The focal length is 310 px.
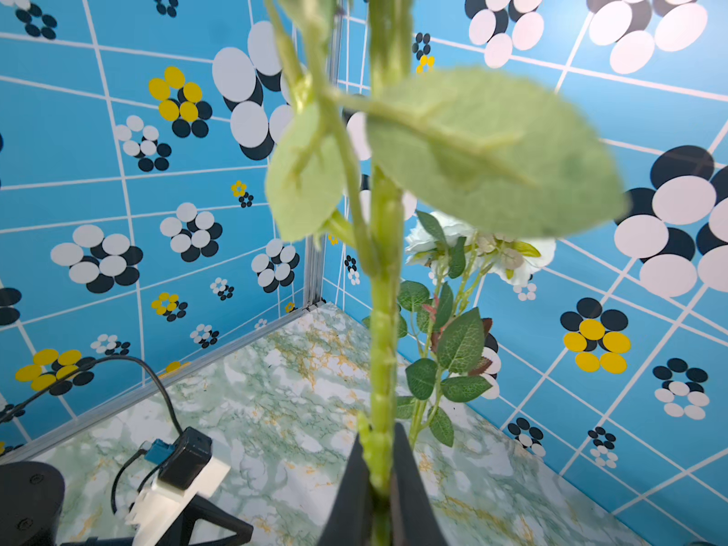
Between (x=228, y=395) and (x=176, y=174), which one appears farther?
(x=228, y=395)

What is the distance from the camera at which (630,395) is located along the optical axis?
0.463 m

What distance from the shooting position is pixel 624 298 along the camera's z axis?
0.434m

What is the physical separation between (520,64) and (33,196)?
70.5 centimetres

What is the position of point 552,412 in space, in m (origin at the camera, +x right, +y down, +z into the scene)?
(0.341, 0.236, 0.550)

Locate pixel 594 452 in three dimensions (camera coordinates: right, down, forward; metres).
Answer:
(0.397, 0.290, 0.522)

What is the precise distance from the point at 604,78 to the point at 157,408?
85.1 cm

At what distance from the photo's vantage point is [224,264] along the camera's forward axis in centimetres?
68.6

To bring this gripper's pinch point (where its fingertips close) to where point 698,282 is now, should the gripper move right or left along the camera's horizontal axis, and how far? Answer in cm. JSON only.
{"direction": "right", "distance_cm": 42.4}

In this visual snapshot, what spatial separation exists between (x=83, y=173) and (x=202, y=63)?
0.794 ft

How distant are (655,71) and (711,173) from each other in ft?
0.430

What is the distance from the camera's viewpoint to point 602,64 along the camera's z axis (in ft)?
1.253

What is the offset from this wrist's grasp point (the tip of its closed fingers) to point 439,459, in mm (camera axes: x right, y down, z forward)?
(138, 273, 472)

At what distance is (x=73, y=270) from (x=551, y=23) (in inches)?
30.70

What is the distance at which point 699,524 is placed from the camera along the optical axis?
44.9cm

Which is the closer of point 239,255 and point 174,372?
point 174,372

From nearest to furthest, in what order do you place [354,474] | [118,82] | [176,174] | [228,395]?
1. [354,474]
2. [118,82]
3. [176,174]
4. [228,395]

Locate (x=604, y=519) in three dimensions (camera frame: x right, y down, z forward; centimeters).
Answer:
(41.2, 39.6, 52.2)

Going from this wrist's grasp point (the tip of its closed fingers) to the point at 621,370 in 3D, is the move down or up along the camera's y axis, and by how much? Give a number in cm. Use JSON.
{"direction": "down", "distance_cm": 9.1}

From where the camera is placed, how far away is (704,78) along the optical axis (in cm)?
32.9

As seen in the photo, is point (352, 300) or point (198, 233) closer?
point (198, 233)

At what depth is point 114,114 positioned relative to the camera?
449 millimetres

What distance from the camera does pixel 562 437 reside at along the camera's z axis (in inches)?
21.66

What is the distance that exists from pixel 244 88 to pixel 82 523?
2.202 ft

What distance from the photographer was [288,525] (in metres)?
0.454

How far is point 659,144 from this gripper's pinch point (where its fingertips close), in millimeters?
496

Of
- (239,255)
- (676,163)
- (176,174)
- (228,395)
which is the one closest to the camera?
(676,163)
